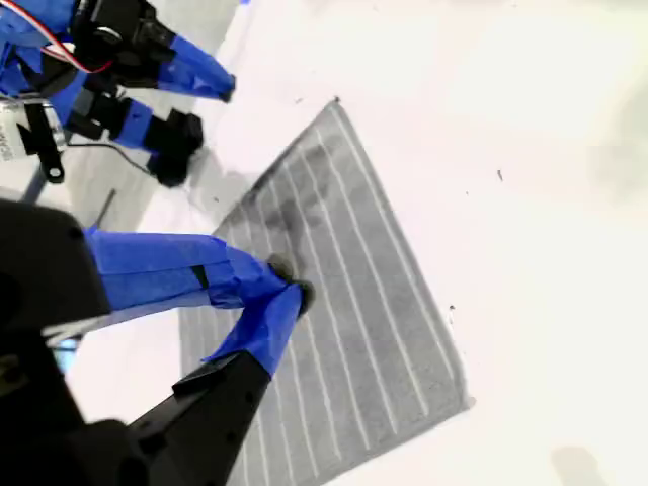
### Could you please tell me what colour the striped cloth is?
The cloth is grey with white stripes.

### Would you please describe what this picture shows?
A gripper with blue-covered fingers is held over a striped cloth lying on a white surface, with another blue and black robot arm visible at the upper left.

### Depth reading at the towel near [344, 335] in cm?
30.3cm

